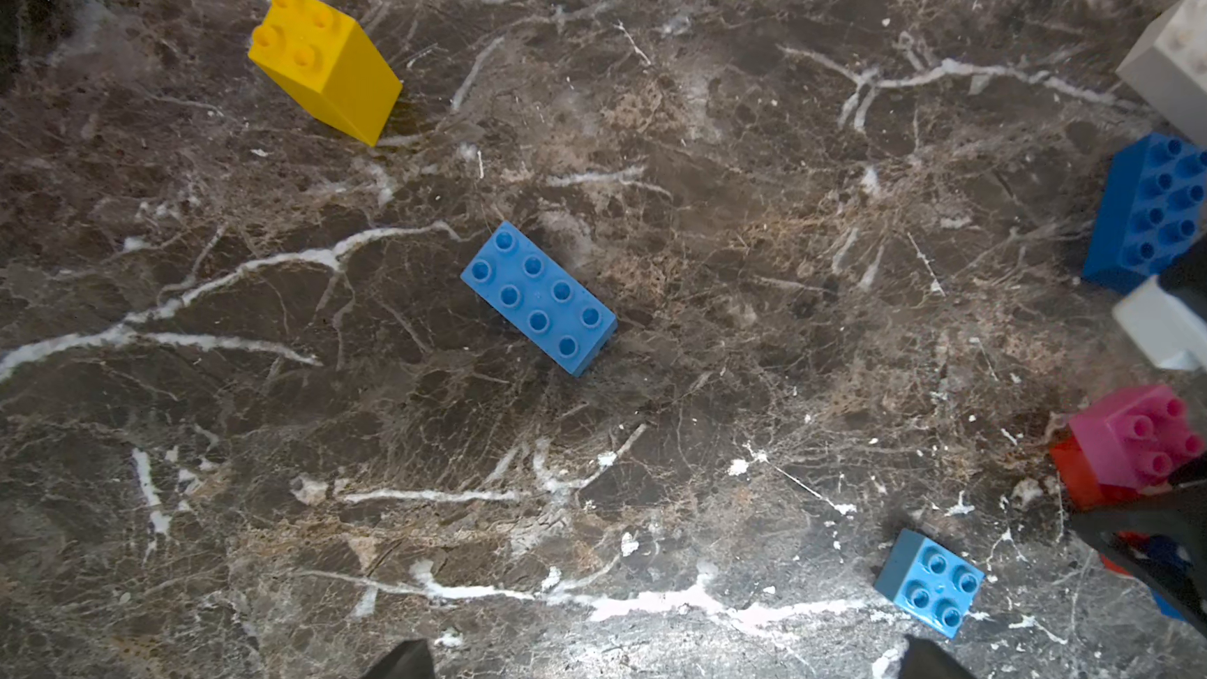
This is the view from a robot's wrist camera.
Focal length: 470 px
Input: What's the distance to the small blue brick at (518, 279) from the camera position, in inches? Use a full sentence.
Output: The distance from the camera to the small blue brick at (518, 279) is 8.1 in.
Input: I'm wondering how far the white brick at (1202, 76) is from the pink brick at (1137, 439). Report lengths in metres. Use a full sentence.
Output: The distance separating the pink brick at (1137, 439) and the white brick at (1202, 76) is roughly 0.173 m.
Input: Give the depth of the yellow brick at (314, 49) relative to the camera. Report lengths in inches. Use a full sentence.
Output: From the lens, the yellow brick at (314, 49) is about 7.2 in away.
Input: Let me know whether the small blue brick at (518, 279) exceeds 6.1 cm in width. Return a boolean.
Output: false
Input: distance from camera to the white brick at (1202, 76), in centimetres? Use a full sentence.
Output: The white brick at (1202, 76) is at a depth of 22.2 cm.
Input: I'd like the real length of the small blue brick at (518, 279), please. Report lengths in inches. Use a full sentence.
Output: At full length, the small blue brick at (518, 279) measures close to 2.6 in.
